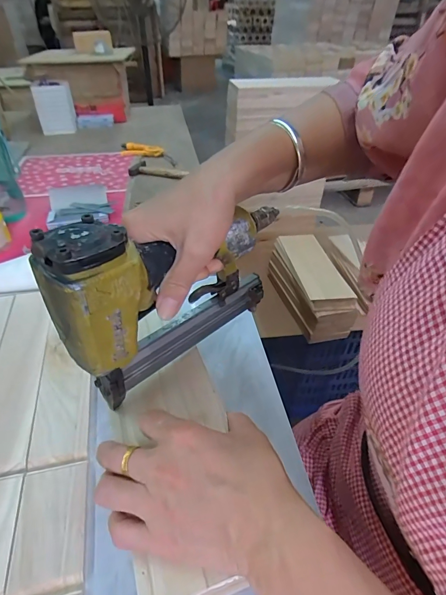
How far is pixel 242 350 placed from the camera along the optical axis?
1.493 feet

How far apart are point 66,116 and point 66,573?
1302mm

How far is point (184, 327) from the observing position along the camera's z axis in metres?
0.339

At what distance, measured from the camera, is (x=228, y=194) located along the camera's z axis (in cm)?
26.7

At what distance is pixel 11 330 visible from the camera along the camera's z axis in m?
0.464

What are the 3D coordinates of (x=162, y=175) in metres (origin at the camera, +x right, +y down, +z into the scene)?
(-0.162, -0.320, 0.903)

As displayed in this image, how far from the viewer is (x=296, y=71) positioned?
2.055 meters

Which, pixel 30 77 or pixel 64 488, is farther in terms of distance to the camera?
pixel 30 77

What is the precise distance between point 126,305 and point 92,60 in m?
1.295

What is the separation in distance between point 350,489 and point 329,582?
172 mm

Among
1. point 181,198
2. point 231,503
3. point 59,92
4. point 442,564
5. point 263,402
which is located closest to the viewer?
point 442,564

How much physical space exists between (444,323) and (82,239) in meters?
0.204

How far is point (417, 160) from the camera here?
215 mm

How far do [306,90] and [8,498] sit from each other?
99.9cm

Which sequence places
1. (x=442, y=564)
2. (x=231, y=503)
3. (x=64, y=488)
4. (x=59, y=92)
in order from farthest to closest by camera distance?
(x=59, y=92), (x=64, y=488), (x=231, y=503), (x=442, y=564)

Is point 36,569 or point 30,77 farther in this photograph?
point 30,77

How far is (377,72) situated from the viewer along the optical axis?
0.290 metres

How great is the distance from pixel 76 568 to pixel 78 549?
0.013m

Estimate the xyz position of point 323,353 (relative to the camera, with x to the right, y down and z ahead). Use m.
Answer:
(0.281, 0.157, 1.001)

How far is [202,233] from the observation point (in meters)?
0.256

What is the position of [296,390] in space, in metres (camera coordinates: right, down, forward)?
(0.217, 0.281, 1.066)

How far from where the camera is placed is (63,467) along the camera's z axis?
32.9 cm

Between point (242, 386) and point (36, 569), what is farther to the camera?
point (242, 386)
